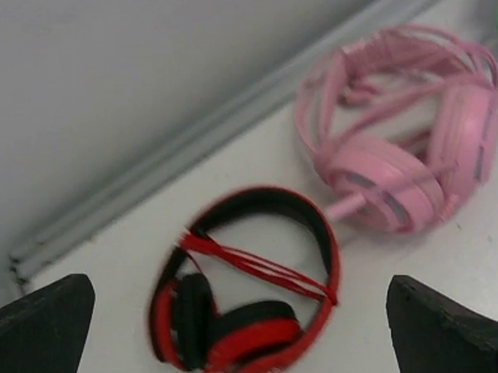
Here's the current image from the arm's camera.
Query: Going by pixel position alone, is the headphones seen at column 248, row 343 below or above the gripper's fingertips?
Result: below
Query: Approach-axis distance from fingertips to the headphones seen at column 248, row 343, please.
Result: approximately 4.0 in
